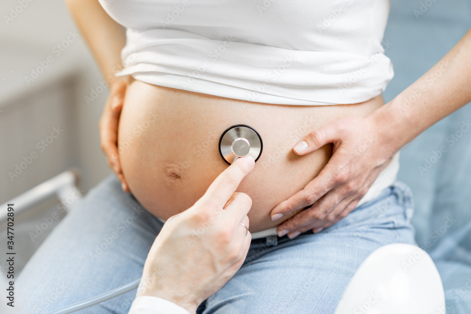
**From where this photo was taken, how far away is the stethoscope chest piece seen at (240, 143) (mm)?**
I'd say 523 millimeters.

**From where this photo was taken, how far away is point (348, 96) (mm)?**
I'd say 551 millimeters.

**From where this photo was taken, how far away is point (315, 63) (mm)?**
I'd say 527 millimeters.

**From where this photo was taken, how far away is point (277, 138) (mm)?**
I'd say 535 millimeters.

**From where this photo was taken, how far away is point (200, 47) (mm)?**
I'd say 539 millimeters.

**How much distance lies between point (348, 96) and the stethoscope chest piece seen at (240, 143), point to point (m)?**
Approximately 0.133 meters.

